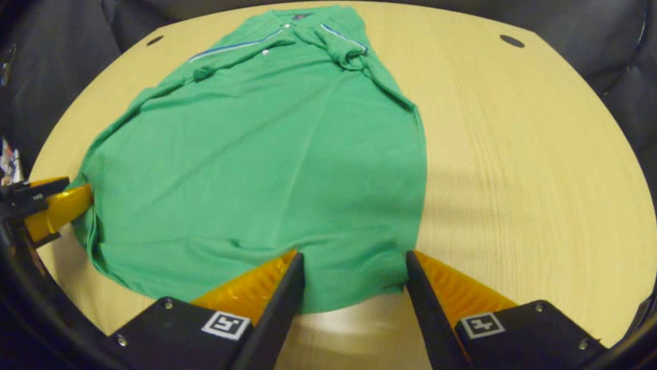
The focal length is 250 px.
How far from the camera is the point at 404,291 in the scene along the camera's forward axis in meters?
0.143

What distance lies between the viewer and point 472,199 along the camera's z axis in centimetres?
17.0

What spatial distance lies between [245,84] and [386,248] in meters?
0.240

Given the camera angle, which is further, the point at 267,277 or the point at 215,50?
the point at 215,50

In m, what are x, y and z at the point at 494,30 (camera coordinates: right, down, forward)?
(0.344, -0.360, 0.334)

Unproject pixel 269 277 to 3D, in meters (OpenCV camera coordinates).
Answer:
(-0.033, 0.057, 0.124)

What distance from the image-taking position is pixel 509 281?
133mm

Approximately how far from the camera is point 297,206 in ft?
0.583

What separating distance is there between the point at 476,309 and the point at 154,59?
58.1 centimetres

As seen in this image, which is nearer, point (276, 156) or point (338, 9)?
point (276, 156)

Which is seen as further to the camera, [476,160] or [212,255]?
[476,160]

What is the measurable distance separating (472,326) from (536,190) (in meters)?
0.176

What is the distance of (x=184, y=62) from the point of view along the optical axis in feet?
0.993

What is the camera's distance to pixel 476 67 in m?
0.258

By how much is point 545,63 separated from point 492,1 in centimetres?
25.8

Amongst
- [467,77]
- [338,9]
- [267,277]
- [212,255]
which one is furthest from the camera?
[338,9]

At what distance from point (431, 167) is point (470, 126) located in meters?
0.075

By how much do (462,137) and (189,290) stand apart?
0.268 meters

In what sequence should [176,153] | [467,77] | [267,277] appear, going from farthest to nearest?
[467,77], [176,153], [267,277]

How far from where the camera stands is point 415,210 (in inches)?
6.71

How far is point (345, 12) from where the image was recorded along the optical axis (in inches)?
14.01

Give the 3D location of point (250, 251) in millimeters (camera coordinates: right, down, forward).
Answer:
(-53, 52, 158)

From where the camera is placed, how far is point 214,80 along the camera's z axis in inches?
10.19
